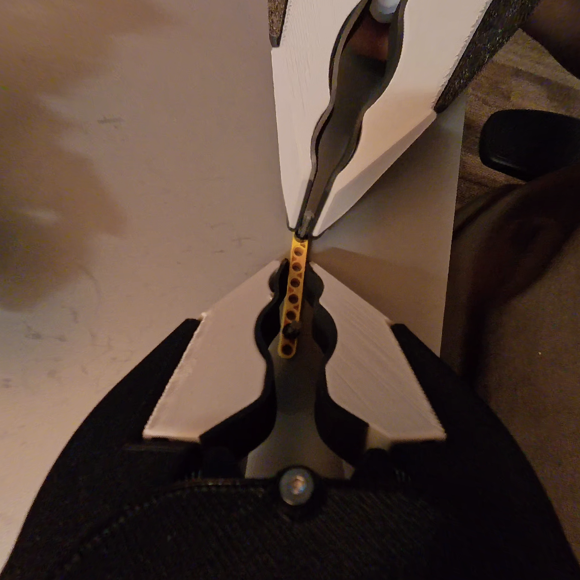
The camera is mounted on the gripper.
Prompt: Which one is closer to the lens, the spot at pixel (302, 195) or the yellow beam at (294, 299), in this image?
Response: the spot at pixel (302, 195)

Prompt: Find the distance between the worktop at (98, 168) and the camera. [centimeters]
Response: about 15.7cm

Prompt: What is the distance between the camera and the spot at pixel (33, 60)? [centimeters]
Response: about 16.8cm

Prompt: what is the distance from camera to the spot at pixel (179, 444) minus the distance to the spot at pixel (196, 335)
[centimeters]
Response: about -2.8cm

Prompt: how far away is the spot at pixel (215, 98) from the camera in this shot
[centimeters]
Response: about 17.5cm

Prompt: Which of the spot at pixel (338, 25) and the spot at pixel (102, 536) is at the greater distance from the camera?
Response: the spot at pixel (338, 25)

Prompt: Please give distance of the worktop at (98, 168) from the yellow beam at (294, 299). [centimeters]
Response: about 11.9cm

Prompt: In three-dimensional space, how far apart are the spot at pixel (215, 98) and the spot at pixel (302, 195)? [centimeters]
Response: about 9.7cm

